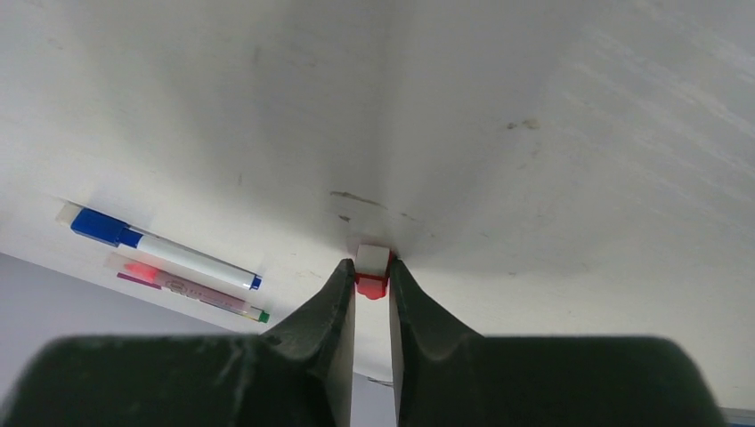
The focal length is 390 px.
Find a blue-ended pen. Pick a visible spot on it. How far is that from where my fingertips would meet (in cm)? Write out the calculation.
Where the fingertips would meet: at (375, 262), depth: about 14.9 cm
Blue-ended pen: at (90, 222), depth: about 20.8 cm
Forward = object depth - fingertip depth = 20.8 - 14.9 = 5.9 cm
Right of the fingertips: about -15.6 cm
Down from the fingertips: about -1.4 cm
Distance = sqrt(forward^2 + right^2 + down^2) = sqrt(5.9^2 + (-15.6)^2 + (-1.4)^2) = 16.7 cm
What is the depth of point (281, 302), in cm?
29.1
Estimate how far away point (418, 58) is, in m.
0.07
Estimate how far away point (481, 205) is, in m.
0.10
